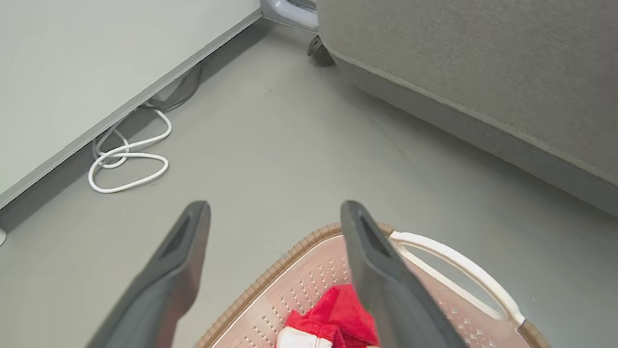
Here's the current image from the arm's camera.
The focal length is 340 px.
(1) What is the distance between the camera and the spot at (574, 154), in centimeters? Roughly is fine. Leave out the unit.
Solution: 36
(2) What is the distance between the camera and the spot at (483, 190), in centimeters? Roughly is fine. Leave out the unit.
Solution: 50
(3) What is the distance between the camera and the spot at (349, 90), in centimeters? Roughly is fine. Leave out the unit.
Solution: 66
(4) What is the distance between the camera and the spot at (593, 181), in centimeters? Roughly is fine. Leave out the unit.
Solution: 37
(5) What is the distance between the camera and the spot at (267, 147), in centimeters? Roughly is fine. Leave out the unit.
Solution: 60
